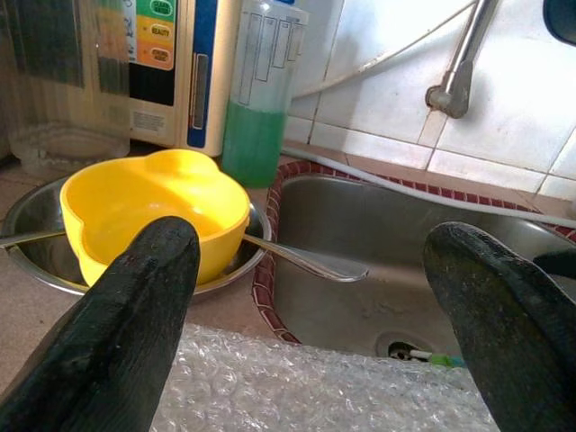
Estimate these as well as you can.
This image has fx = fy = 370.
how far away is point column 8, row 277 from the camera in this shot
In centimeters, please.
about 20.9 cm

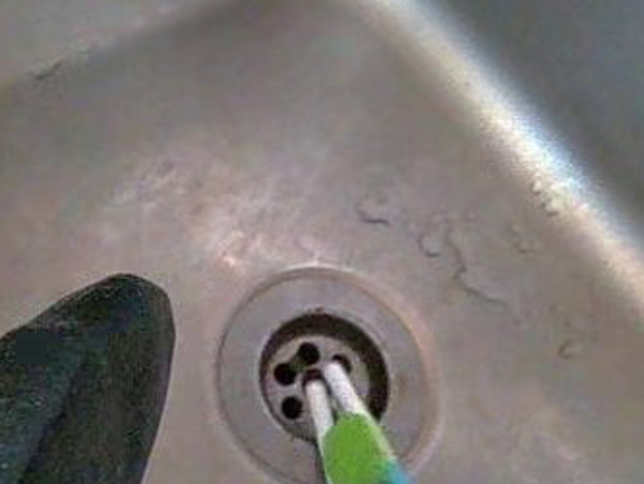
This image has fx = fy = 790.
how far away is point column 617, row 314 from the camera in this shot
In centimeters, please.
about 33.0 cm

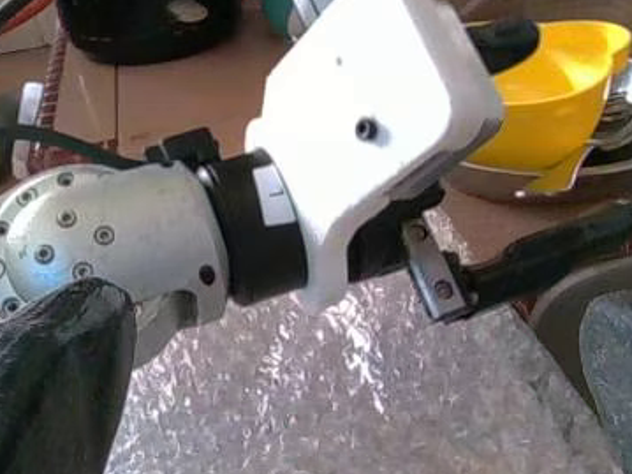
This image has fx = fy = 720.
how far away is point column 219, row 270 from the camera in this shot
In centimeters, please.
about 20.0 cm

